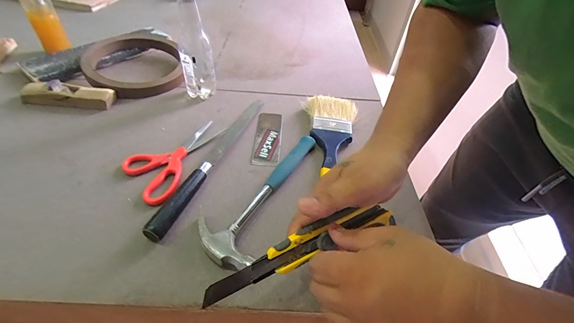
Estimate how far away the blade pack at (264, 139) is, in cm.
50.0
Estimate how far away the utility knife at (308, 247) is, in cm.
27.8
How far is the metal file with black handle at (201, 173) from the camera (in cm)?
44.9
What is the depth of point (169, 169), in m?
0.442
